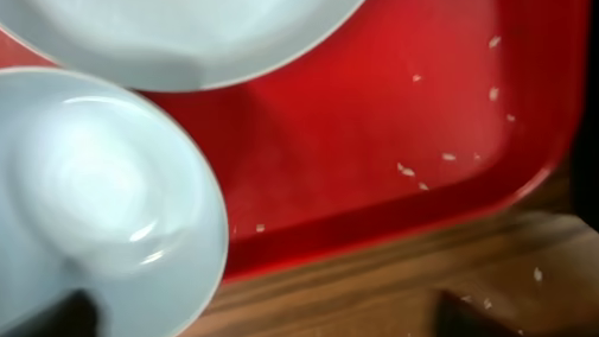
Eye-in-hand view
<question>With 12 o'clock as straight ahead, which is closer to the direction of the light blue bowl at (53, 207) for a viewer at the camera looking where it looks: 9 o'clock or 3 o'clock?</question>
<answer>9 o'clock</answer>
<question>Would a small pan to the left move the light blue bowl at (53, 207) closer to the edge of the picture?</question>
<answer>no</answer>
